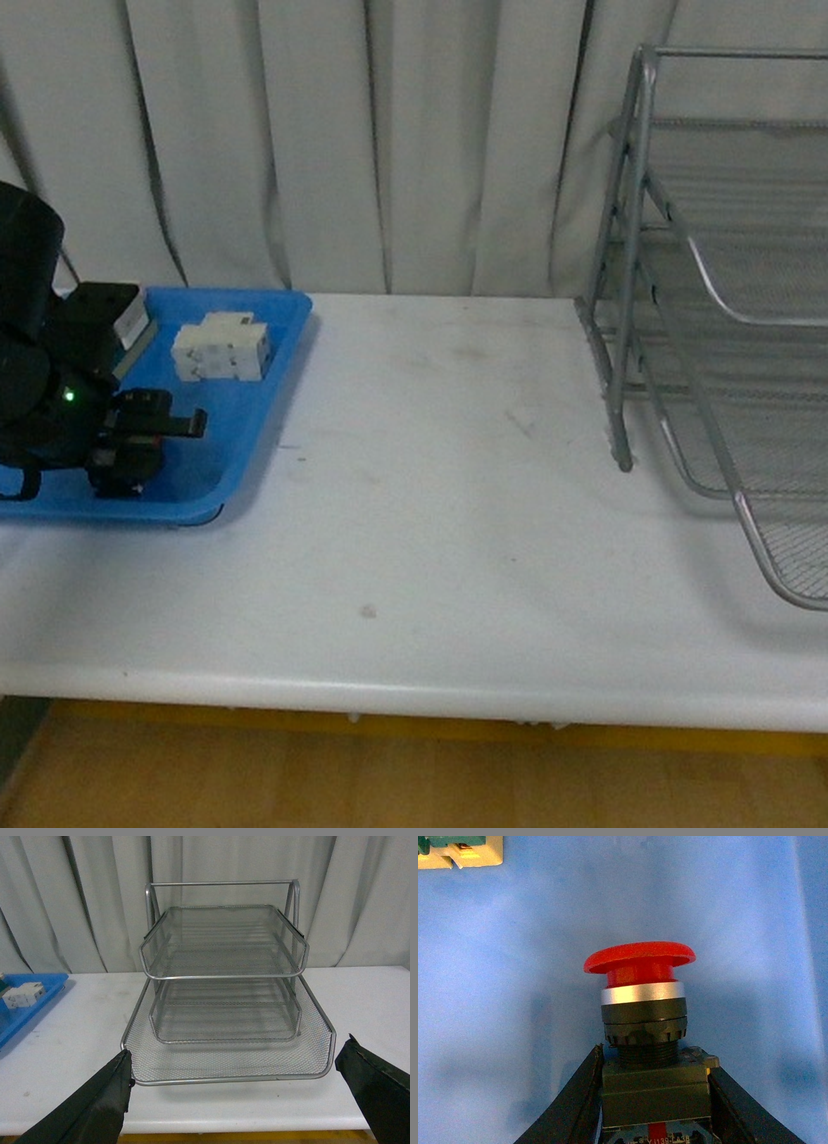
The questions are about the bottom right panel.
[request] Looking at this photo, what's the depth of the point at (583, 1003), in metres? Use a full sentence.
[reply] Along the camera's viewing axis, the point at (583, 1003) is 0.111 m out.
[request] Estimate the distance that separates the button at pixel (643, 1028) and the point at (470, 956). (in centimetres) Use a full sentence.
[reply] In the real scene, the button at pixel (643, 1028) and the point at (470, 956) are separated by 8.5 cm, point to point.
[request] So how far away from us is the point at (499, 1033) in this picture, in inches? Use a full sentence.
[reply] The point at (499, 1033) sits 4.3 in from the camera.
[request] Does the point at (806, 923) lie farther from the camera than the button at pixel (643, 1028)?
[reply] yes
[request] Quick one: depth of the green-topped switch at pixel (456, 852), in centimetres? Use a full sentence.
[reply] The distance from the camera to the green-topped switch at pixel (456, 852) is 9.9 cm.
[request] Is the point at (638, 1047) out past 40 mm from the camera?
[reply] yes
